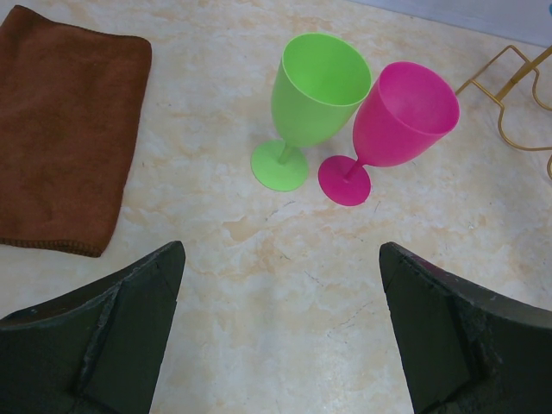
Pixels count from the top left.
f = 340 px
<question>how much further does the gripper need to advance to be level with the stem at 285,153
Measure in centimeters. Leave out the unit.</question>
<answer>23.0</answer>
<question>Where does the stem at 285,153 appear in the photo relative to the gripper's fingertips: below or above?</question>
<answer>above</answer>
